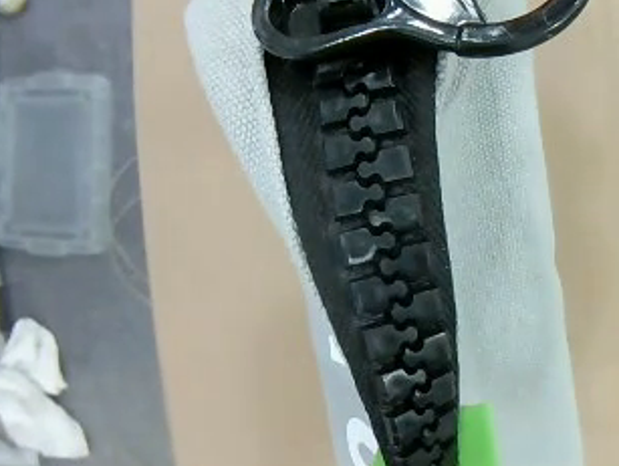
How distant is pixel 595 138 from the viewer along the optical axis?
51.4 cm

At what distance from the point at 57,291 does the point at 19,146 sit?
0.339 metres

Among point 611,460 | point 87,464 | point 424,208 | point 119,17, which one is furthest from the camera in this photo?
point 87,464

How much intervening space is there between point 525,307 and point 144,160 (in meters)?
0.474

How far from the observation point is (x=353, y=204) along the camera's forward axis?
0.111 metres

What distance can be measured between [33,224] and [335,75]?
158.5 cm

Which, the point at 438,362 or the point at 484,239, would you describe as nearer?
the point at 438,362

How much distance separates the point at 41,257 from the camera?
5.319 feet

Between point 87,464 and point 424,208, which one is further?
point 87,464

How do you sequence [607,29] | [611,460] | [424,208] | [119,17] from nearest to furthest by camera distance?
1. [424,208]
2. [607,29]
3. [611,460]
4. [119,17]

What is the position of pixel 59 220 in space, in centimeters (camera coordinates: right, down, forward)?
(-55.2, -2.8, 155.2)

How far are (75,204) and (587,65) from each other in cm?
125.4

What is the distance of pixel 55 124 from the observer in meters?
1.526

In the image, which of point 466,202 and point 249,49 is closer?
point 249,49

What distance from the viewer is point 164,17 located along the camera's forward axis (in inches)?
22.68

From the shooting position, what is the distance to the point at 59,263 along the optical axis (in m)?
1.611

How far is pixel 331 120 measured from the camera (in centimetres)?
11.1

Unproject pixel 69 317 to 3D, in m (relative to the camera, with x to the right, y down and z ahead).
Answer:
(-0.557, 0.190, 1.627)

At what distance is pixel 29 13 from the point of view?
151.5cm

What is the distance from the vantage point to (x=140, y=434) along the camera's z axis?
162.4cm

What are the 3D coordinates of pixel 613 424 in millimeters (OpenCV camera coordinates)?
(241, 154, 537)

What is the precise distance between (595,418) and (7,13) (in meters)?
1.486

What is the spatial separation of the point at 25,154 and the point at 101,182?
209 millimetres
